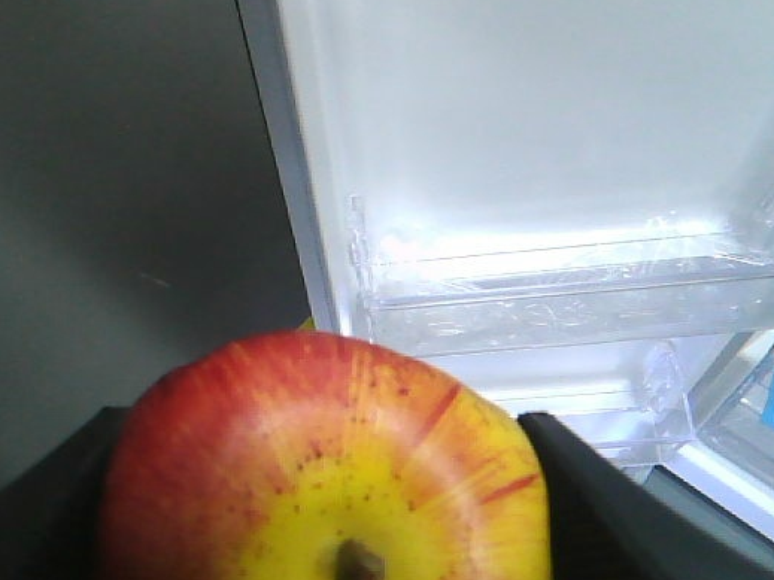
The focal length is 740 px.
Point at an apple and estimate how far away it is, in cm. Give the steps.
Position in the image: (321, 500)
Endpoints: (103, 495), (545, 495)
Span in pixels = 545 - 103 = 442 px
Real span ≈ 5.9 cm
Distance from the camera = focal length × real span / span in pixels = 740 × 5.9 / 442 = 9.9 cm
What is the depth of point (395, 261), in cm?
45.5
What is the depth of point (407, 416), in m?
0.10
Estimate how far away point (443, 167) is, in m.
0.44
